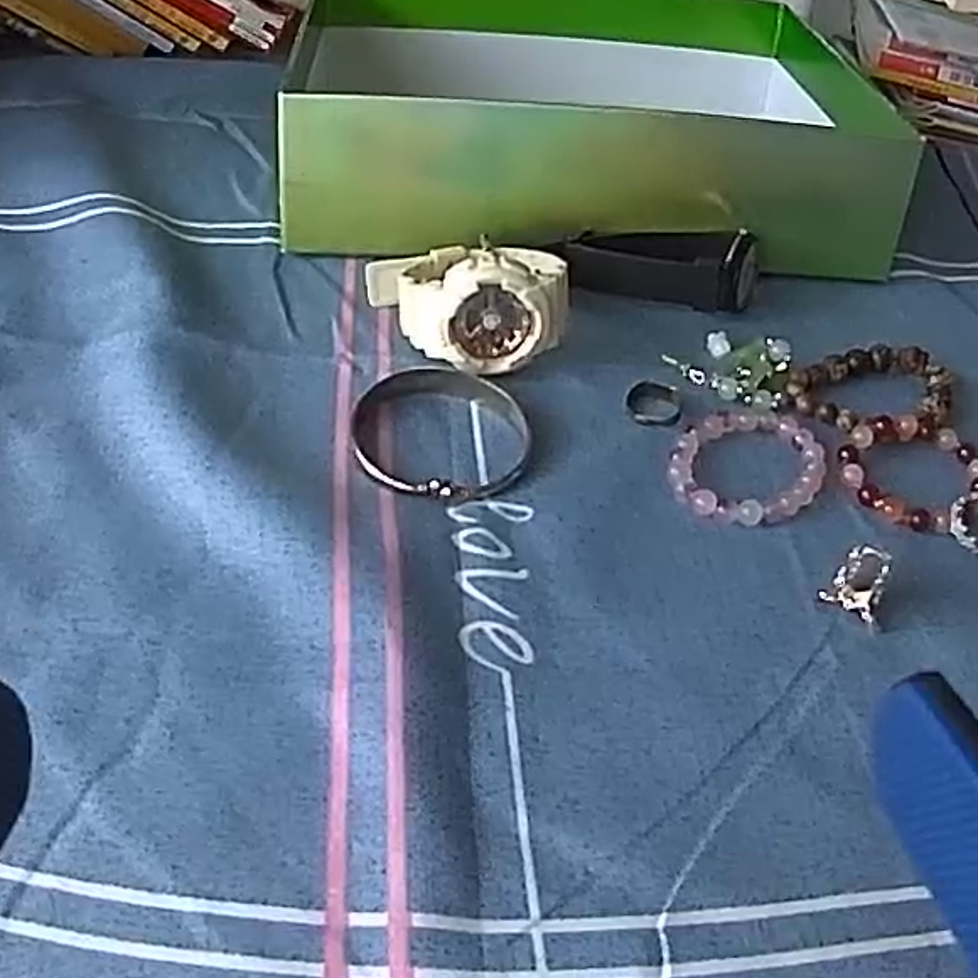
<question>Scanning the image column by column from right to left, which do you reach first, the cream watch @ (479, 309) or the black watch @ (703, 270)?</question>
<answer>the black watch</answer>
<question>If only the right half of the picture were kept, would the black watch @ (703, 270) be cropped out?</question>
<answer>no</answer>
